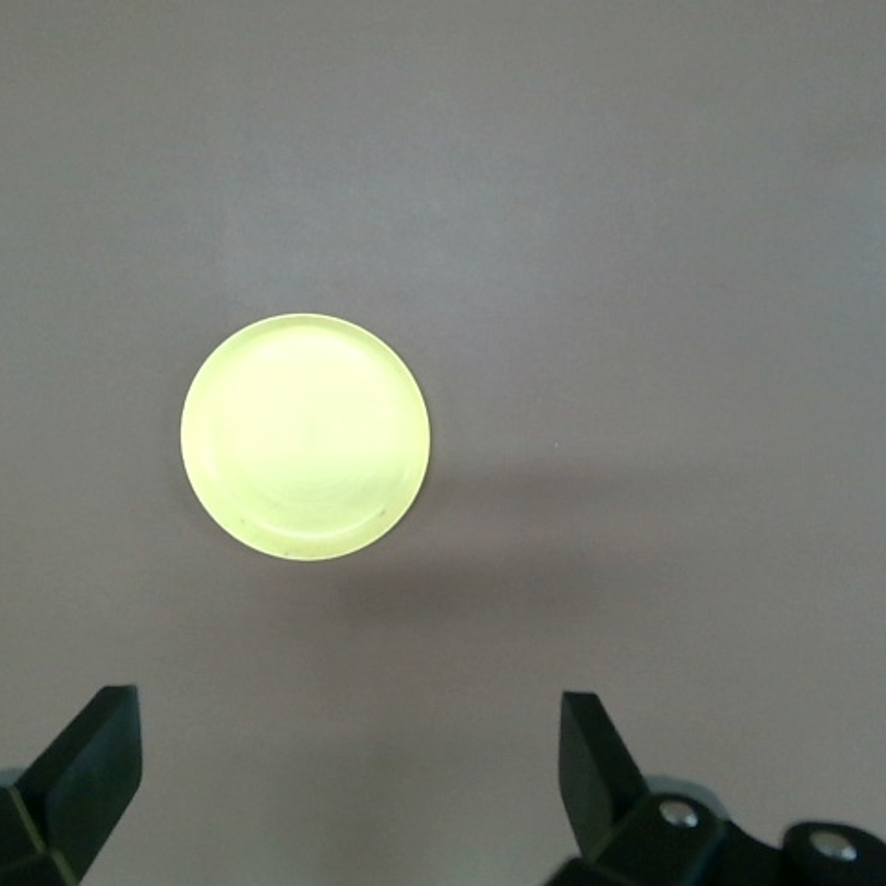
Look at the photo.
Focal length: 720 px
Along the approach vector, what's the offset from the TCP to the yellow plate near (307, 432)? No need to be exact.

The yellow plate near (307, 432) is 39 cm ahead.

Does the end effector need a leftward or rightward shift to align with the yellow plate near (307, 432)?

Left, that's it.

